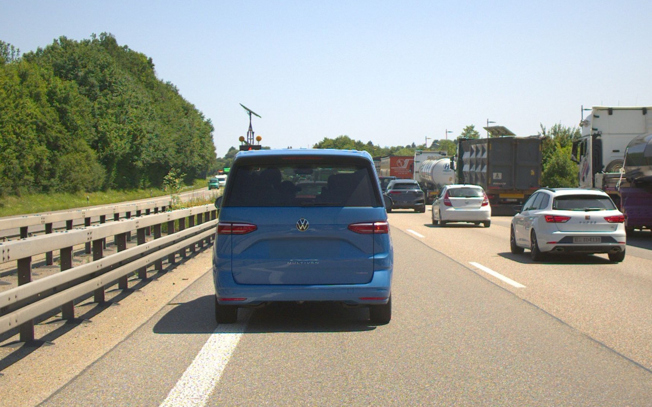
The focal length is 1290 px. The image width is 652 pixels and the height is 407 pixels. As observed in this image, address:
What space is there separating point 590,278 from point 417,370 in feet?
34.6

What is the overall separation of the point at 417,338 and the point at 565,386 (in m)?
3.05

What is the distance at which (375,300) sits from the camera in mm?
12748

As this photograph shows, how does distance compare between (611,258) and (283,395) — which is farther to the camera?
(611,258)

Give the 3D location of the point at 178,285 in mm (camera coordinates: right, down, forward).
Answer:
(-2157, 1197, 18996)

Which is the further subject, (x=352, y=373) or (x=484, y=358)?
(x=484, y=358)

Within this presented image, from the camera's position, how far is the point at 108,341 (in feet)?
41.0

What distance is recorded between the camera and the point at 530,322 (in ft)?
45.9

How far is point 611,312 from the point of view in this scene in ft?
49.8

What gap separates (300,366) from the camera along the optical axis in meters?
10.7

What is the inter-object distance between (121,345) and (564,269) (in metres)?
11.9

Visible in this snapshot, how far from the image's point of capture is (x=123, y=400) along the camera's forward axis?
29.5ft

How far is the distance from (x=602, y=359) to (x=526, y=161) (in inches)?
1916

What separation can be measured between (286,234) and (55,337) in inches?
98.9

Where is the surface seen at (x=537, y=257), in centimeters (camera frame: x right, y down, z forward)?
(427, 108, 2603)

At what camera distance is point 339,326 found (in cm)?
1361

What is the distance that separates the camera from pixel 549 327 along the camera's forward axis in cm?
1355

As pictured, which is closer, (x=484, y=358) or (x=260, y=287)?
(x=484, y=358)

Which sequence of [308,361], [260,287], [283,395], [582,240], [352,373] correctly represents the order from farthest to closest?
[582,240], [260,287], [308,361], [352,373], [283,395]

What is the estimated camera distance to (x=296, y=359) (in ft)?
36.7

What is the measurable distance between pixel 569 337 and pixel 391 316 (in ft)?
5.82

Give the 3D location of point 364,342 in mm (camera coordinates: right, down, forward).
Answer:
(371, 1330, 12440)

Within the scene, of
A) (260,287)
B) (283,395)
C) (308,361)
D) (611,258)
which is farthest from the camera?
(611,258)
